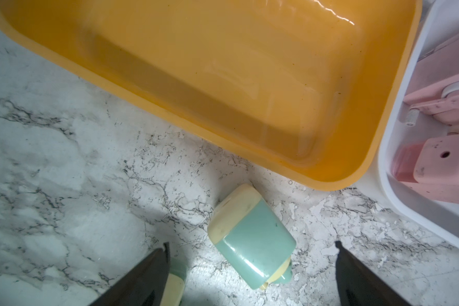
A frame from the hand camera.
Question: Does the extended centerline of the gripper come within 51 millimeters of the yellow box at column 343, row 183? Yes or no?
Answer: no

